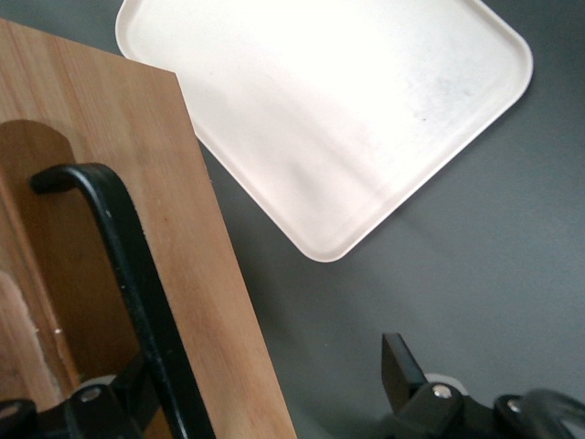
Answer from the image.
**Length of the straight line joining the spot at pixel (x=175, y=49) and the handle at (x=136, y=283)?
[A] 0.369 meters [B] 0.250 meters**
A

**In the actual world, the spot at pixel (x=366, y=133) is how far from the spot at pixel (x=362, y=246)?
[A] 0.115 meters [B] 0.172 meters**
A

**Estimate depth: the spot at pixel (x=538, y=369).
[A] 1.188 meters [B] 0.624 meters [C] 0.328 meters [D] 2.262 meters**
C

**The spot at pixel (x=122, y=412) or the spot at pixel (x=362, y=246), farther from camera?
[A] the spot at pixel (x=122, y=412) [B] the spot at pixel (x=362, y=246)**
B

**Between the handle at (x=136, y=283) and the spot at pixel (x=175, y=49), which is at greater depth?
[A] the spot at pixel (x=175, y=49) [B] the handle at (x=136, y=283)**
A

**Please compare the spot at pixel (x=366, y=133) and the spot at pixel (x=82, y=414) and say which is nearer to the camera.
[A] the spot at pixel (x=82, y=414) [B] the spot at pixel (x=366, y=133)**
A

